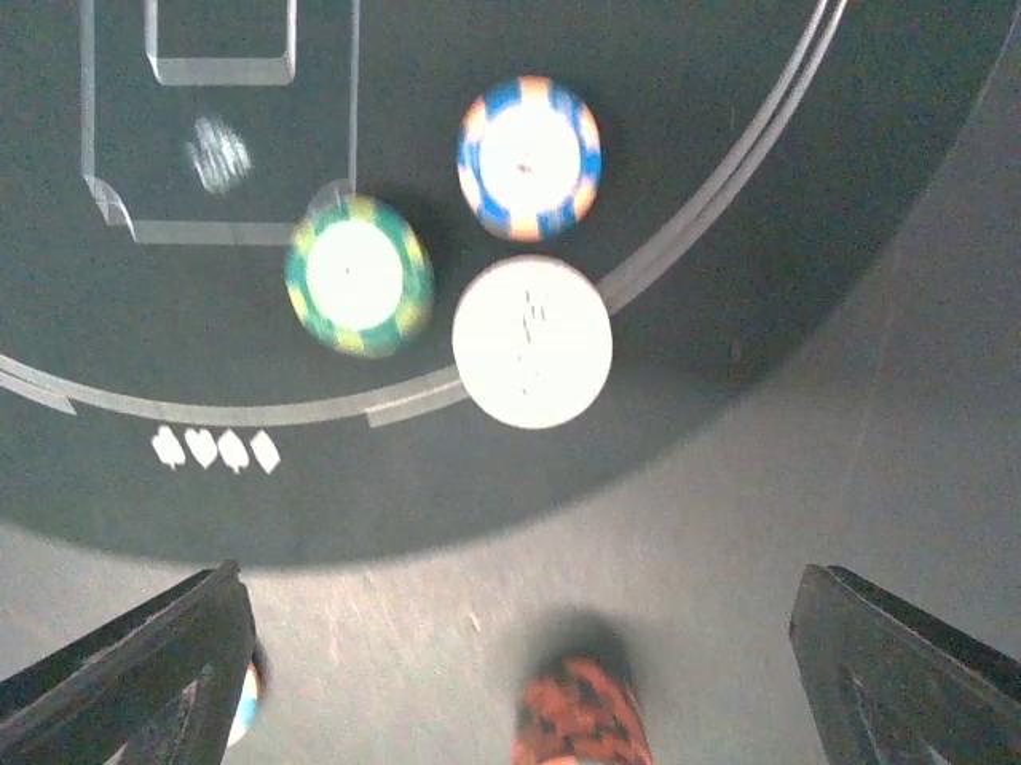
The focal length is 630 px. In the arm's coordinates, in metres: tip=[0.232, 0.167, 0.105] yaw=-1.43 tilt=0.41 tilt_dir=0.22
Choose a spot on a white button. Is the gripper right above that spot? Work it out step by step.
White button: pixel (530, 341)
Spot straight below the gripper: (531, 479)
Offset right in the image ≈ 0.000 m
Offset up in the image ≈ 0.042 m
Image right, in the arm's axes = (cos(yaw), sin(yaw)) = (cos(-1.43), sin(-1.43)) = (0.140, -0.990)
Image up, in the arm's axes = (-sin(yaw), cos(yaw)) = (0.990, 0.140)
Move = offset right · image right + offset up · image up = 0.000 · (0.140, -0.990) + 0.042 · (0.990, 0.140) = (0.042, 0.006) m
Goal = tip + move = (0.232, 0.167) + (0.042, 0.006) = (0.274, 0.173) m
Length of the move = √(0.042² + 0.006²) = 0.042 m
Lined up (within 0.02 m)? 0.042 ≥ 0.02, so no
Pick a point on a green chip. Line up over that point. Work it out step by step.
Green chip: pixel (358, 273)
Spot straight below the gripper: (531, 479)
Offset right in the image ≈ -0.048 m
Offset up in the image ≈ 0.062 m
Image right, in the arm's axes = (cos(yaw), sin(yaw)) = (cos(-1.43), sin(-1.43)) = (0.140, -0.990)
Image up, in the arm's axes = (-sin(yaw), cos(yaw)) = (0.990, 0.140)
Move = offset right · image right + offset up · image up = -0.048 · (0.140, -0.990) + 0.062 · (0.990, 0.140) = (0.055, 0.056) m
Goal = tip + move = (0.232, 0.167) + (0.055, 0.056) = (0.287, 0.223) m
Length of the move = √(0.055² + 0.056²) = 0.078 m
Lined up to begin with (within 0.02 m)? 0.078 ≥ 0.02, so no
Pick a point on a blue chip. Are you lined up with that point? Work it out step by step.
Blue chip: pixel (528, 155)
Spot straight below the gripper: (531, 479)
Offset right in the image ≈ -0.001 m
Offset up in the image ≈ 0.094 m
Image right, in the arm's axes = (cos(yaw), sin(yaw)) = (cos(-1.43), sin(-1.43)) = (0.140, -0.990)
Image up, in the arm's axes = (-sin(yaw), cos(yaw)) = (0.990, 0.140)
Move = offset right · image right + offset up · image up = -0.001 · (0.140, -0.990) + 0.094 · (0.990, 0.140) = (0.093, 0.014) m
Goal = tip + move = (0.232, 0.167) + (0.093, 0.014) = (0.325, 0.181) m
Length of the move = √(0.093² + 0.014²) = 0.094 m
Lined up (within 0.02 m)? 0.094 ≥ 0.02, so no
